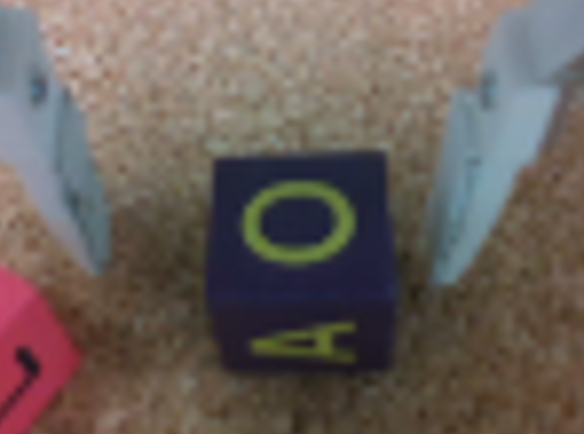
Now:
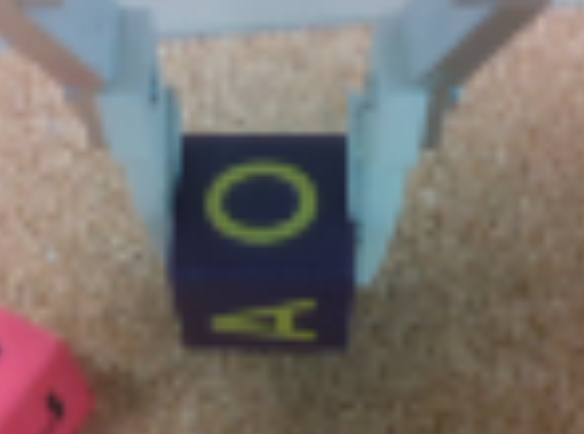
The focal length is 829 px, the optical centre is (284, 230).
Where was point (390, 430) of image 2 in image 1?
[421, 411]
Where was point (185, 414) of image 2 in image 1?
[184, 380]
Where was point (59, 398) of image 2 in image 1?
[34, 354]
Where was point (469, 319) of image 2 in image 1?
[521, 288]
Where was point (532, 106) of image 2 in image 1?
out of view
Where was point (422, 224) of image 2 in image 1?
hidden
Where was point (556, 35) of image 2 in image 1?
out of view
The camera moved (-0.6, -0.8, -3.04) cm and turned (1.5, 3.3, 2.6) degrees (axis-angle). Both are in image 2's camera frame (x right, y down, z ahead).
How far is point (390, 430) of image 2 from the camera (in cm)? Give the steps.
Same point in image 1: (421, 411)
Lens distortion: small
With the camera's turn undone = (421, 411) rotated by (-1.5, -3.3, -2.6) degrees = (382, 427)
Disparity in x = 382 − 390 = -8 px, too small to triangulate
Depth by eye ≈ 20.5 cm
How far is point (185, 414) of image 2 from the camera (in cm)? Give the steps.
Same point in image 1: (184, 380)
Lens distortion: small
With the camera's turn undone = (184, 380) rotated by (-1.5, -3.3, -2.6) degrees = (142, 409)
Disparity in x = 142 − 185 = -43 px
Pixels from centre = 142 − 284 = -142 px
Depth = (focal length × move right − pixels from centre × move ahead) ÷ disparity = (829 × (-0.6) − (-142) × (-3.04)) ÷ (-43) = (-497.4 − 431.68) ÷ (-43) = -929.08 ÷ (-43) = 21.6 cm
